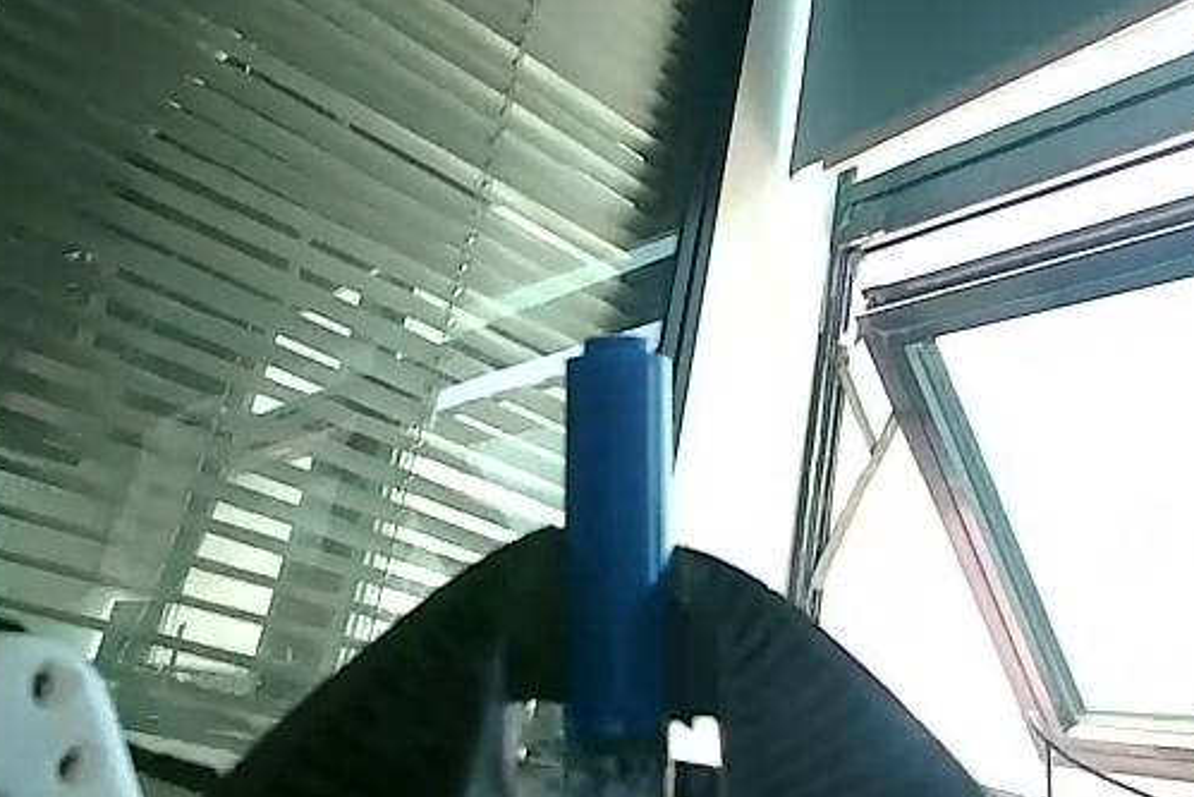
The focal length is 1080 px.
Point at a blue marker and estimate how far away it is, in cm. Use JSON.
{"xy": [616, 381], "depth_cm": 12.5}
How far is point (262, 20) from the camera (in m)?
0.695
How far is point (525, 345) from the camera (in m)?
0.780
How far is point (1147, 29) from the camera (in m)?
0.809
